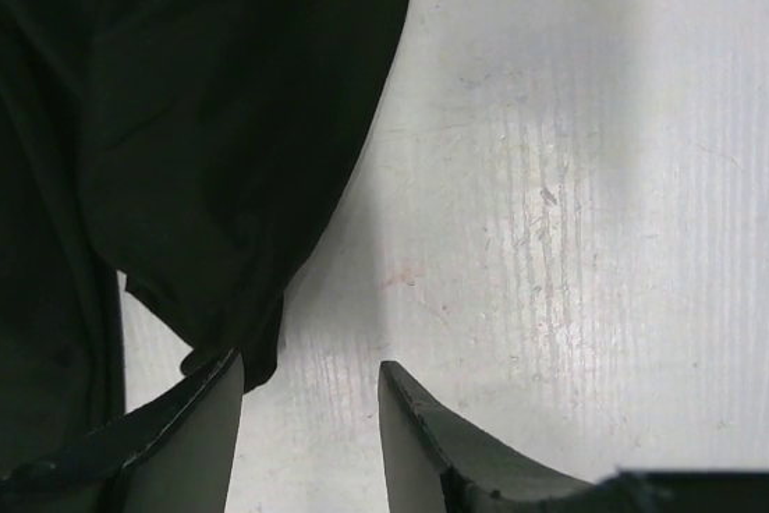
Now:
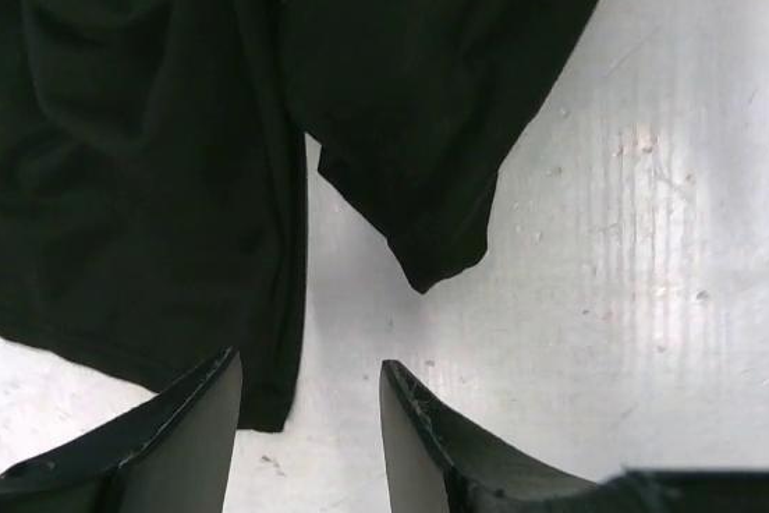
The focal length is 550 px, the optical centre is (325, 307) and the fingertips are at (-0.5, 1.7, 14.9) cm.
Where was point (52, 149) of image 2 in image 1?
out of view
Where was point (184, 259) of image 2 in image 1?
[1, 368]
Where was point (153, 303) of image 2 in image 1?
out of view
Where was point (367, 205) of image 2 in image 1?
[173, 323]
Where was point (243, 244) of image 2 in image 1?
[55, 359]
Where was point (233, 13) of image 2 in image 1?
[24, 161]
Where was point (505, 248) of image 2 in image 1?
[299, 362]
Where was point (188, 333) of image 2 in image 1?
[11, 433]
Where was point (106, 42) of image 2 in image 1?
out of view
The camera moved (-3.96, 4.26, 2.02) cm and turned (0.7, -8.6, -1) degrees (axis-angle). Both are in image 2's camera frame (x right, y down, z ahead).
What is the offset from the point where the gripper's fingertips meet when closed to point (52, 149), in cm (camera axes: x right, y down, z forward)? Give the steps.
Match in image 1: out of view, so can't triangulate
Depth ≈ 19.7 cm
Right of the camera = (x - centre x) × depth / focal length = (52 - 325) × 19.7 / 550 = -9.8 cm
Down from the camera = (y - centre y) × depth / focal length = (149 - 307) × 19.7 / 550 = -5.7 cm
From the fingertips = (right, down, depth) - fingertips = (-9.8, -5.7, 19.7) - (-0.5, 1.7, 14.9) = (-9.3, -7.4, 4.8) cm
Would closing now pinch that exact spot? no
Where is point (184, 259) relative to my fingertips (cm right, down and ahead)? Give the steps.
Match in image 1: (1, 368)
Lens distortion: small
With the camera's turn undone = (1, 368) rotated by (-0.7, 8.6, 1) degrees = (103, 366)
Shift in y = 366 - 259 = 107 px
Pixels from centre = 366 - 307 = 59 px
Depth = (focal length × move down - pixels from centre × move ahead) / shift = (550 × 4.26 - 59 × 2.02) / 107 = (2343 - 119.18) / 107 = 2223.82 / 107 = 20.8 cm
Right of the camera = (x - centre x) × depth / focal length = (184 - 325) × 20.8 / 550 = -5.3 cm
Down from the camera = (y - centre y) × depth / focal length = (259 - 307) × 20.8 / 550 = -1.8 cm
From the fingertips = (right, down, depth) - fingertips = (-5.3, -1.8, 20.8) - (-0.5, 1.7, 14.9) = (-4.8, -3.5, 5.9) cm
Would closing now pinch that exact spot? no
